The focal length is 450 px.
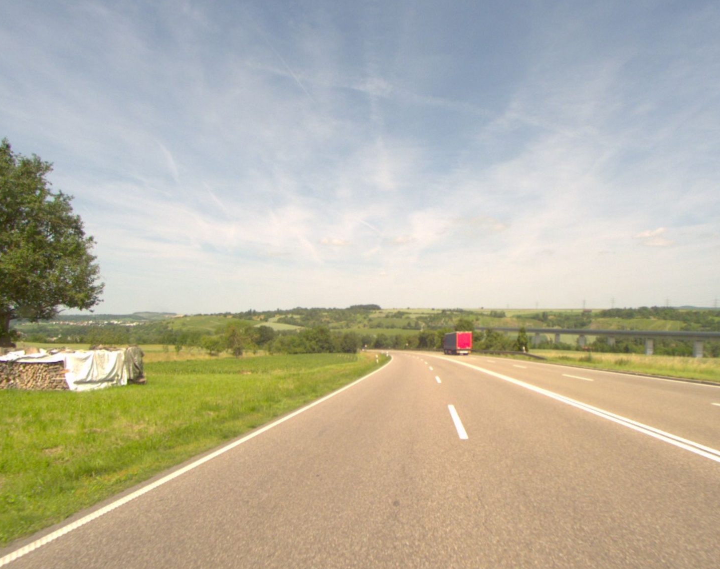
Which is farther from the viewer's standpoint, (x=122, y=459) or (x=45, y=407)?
(x=45, y=407)

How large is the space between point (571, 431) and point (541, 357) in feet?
113

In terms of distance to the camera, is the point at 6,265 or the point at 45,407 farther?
the point at 6,265

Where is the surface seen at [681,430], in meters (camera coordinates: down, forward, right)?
(2.71, 7.82, 6.06)

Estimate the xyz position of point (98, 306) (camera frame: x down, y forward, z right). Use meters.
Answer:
(1.51, 28.13, -15.36)

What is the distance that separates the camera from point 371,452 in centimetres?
694

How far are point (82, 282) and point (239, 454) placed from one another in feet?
66.1

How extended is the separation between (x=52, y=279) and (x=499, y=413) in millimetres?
22048

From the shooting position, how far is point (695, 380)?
16466 millimetres

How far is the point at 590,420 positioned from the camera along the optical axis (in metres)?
9.09

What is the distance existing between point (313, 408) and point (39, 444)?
6.34 meters

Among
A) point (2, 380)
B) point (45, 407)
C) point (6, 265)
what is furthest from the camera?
point (6, 265)

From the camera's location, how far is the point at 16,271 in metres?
21.5

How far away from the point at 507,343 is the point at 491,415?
190 ft

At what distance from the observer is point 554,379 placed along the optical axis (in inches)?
792

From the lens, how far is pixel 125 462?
22.5 feet

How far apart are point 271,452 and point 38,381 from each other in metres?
14.9

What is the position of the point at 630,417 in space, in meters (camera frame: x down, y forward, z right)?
(2.95, 9.43, 6.07)

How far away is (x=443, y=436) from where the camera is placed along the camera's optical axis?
799cm

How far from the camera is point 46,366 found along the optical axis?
17530 mm

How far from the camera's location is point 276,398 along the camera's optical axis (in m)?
14.8

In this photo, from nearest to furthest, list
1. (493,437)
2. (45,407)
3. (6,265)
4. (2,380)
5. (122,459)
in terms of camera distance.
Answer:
1. (122,459)
2. (493,437)
3. (45,407)
4. (2,380)
5. (6,265)

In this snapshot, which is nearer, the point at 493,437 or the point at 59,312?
the point at 493,437
